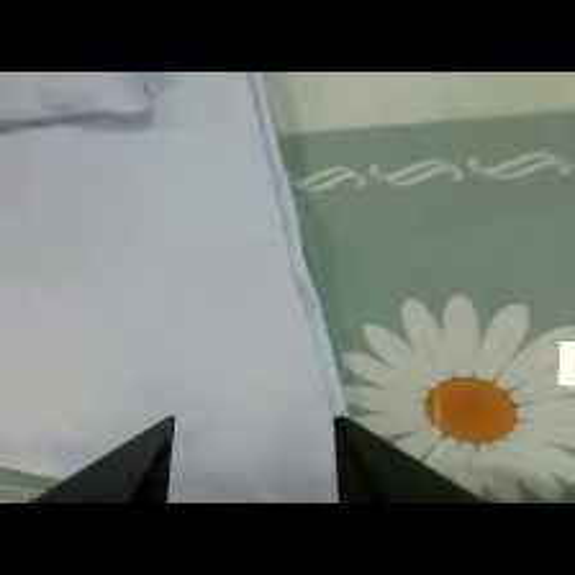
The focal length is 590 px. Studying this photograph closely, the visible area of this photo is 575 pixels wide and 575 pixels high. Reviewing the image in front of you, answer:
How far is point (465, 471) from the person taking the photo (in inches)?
11.21

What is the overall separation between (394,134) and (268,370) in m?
0.131

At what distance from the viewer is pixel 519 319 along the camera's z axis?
9.22 inches

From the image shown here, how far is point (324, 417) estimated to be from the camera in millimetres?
299

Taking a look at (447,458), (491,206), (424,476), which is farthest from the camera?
(447,458)

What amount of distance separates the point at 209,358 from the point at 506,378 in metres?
0.141

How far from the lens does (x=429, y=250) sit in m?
0.232

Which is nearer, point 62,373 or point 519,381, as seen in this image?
point 519,381

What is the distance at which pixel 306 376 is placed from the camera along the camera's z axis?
0.948 ft

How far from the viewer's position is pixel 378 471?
5.98 inches

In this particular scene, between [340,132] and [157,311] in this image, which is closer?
[340,132]

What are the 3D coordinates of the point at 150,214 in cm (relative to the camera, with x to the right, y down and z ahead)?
(-4.5, -4.8, 26.7)

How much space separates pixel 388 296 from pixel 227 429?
131 mm

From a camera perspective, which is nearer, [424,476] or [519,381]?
[424,476]

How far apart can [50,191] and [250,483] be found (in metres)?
0.198

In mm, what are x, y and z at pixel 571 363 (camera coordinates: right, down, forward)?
(129, 17, 236)

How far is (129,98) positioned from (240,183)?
5.6 centimetres

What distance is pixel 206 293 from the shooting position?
0.282 metres

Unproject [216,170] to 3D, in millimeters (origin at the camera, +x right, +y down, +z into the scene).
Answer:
(-13, -62, 244)

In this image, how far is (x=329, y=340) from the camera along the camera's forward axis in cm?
27.2

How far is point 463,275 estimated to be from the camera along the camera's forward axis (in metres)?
0.233

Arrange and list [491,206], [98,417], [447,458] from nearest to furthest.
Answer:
[491,206]
[447,458]
[98,417]

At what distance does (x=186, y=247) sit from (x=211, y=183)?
36 millimetres
